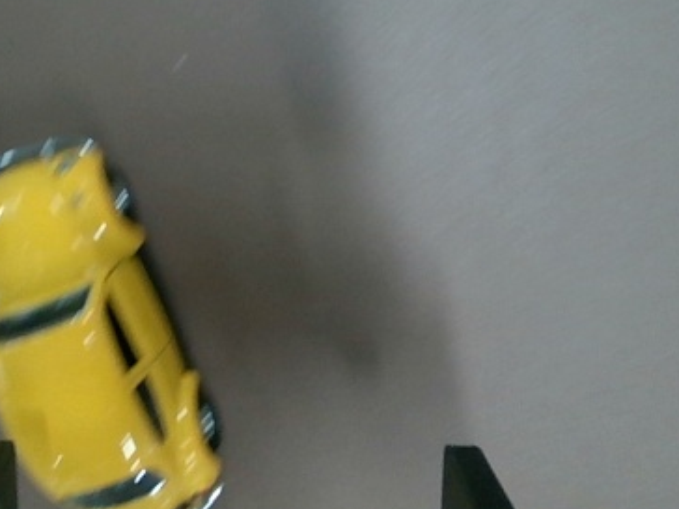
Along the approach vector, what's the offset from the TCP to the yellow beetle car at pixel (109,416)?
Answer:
About 16 millimeters.
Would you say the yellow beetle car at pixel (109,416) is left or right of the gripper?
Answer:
Left, no doubt.
